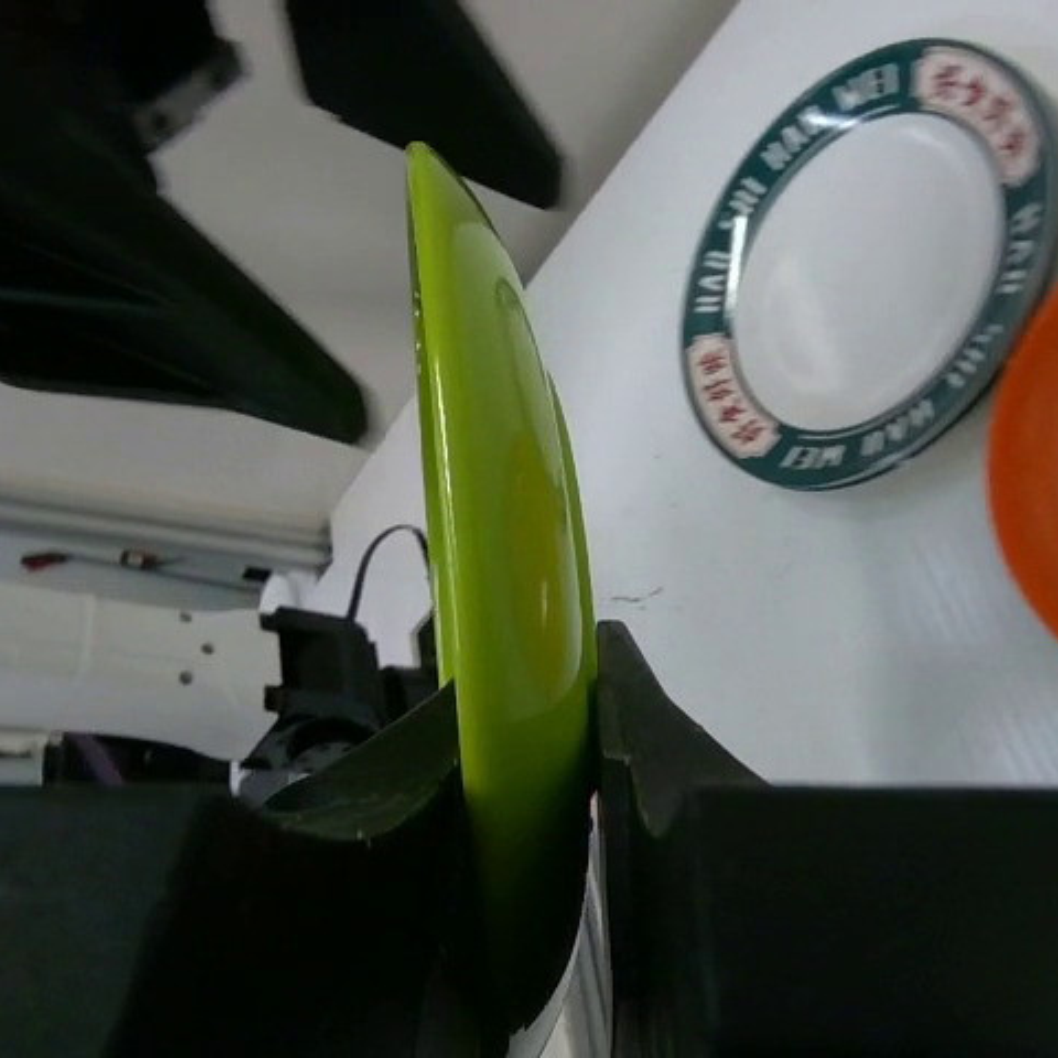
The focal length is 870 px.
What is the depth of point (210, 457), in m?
0.738
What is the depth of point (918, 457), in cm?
32.7
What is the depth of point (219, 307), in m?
0.140
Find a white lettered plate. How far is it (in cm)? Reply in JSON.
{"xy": [871, 274], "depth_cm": 36.0}
